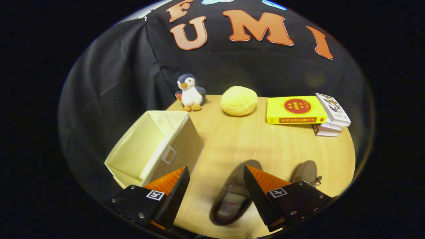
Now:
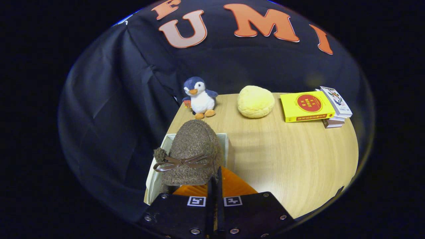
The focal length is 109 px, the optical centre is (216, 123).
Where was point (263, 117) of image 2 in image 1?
[244, 116]
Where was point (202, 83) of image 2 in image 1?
[192, 79]
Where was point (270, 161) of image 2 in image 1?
[238, 158]
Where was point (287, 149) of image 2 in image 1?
[261, 149]
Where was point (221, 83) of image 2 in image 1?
[219, 85]
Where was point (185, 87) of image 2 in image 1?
[178, 81]
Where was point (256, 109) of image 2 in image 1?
[235, 105]
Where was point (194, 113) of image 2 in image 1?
[183, 106]
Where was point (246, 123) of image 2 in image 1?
[225, 120]
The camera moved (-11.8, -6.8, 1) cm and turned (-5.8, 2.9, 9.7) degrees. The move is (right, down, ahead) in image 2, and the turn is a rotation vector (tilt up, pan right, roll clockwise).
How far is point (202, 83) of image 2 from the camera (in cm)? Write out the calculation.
Same point in image 1: (192, 79)
Lens distortion: too large to triangulate
Depth by eye ≈ 43.4 cm
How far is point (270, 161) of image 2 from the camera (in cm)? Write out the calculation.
Same point in image 1: (238, 158)
Lens distortion: too large to triangulate
Depth by eye ≈ 32.4 cm
